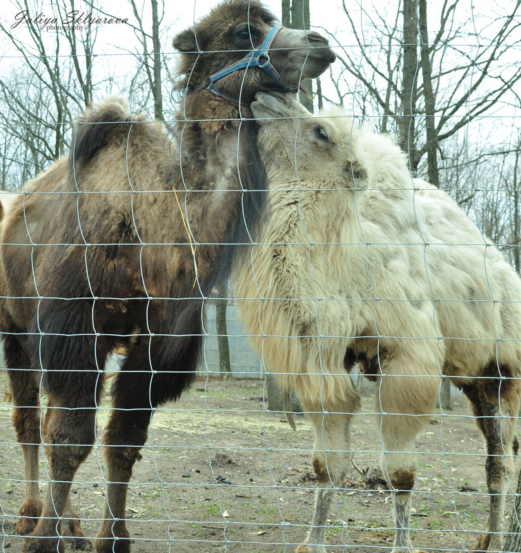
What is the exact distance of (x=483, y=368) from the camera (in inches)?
169

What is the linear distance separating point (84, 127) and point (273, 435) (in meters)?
4.75

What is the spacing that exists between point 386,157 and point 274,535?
2639mm

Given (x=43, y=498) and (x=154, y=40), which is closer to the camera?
(x=43, y=498)

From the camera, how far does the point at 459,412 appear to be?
1035cm

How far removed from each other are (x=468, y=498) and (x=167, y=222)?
3821mm

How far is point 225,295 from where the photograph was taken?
3211 millimetres

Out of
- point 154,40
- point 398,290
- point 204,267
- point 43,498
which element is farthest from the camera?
point 154,40

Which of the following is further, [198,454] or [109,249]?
[198,454]

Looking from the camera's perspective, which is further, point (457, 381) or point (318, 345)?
point (457, 381)

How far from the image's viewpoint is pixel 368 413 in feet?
8.66

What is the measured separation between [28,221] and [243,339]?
10.3 metres

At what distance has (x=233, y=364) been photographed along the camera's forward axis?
50.6 ft

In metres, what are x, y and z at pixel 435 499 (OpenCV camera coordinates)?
(1.46, 1.87, 4.92)

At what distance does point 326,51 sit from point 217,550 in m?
2.88

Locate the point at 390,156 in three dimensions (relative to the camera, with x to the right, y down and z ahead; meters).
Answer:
(0.87, -0.80, 3.92)

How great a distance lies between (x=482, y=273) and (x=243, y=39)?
240 centimetres

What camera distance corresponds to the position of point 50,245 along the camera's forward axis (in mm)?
3104

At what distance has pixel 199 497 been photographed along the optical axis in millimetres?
4523

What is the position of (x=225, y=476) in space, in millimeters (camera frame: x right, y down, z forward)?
(-304, 1728, 5066)

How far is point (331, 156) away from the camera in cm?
321

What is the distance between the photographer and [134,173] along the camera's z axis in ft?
10.3

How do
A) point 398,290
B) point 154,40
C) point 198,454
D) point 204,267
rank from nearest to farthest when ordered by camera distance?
point 204,267 < point 398,290 < point 198,454 < point 154,40
